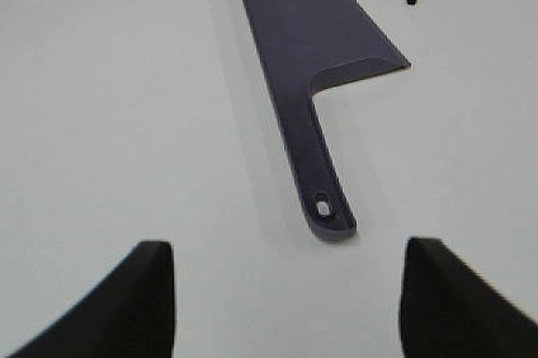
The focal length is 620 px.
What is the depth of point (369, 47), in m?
0.523
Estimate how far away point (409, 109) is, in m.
0.480
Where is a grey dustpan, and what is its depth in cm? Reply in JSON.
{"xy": [311, 61], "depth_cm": 51.9}
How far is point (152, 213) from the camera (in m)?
0.443
